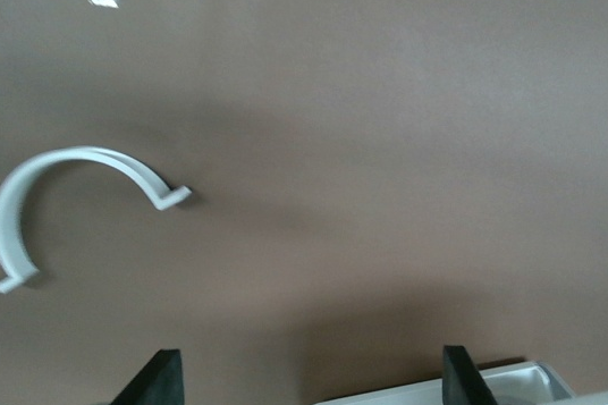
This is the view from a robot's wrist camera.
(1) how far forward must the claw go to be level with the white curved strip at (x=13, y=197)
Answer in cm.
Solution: 23.7cm.
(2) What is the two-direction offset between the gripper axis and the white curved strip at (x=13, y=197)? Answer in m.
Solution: 0.291m to the left / 0.034m up.
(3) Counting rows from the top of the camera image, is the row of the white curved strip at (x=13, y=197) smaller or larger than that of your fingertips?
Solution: Smaller.
